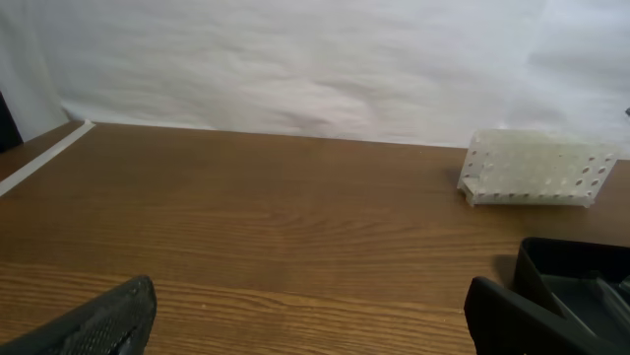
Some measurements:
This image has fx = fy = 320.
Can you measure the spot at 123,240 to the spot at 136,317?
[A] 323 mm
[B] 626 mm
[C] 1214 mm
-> [A] 323 mm
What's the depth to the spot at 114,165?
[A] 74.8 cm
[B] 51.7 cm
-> [B] 51.7 cm
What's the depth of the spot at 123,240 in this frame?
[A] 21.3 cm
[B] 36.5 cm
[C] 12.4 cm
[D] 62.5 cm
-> [B] 36.5 cm
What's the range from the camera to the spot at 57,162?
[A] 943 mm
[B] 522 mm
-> [B] 522 mm
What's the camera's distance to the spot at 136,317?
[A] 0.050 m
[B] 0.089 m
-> [B] 0.089 m
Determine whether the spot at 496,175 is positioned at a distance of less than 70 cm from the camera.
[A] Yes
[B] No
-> [A] Yes
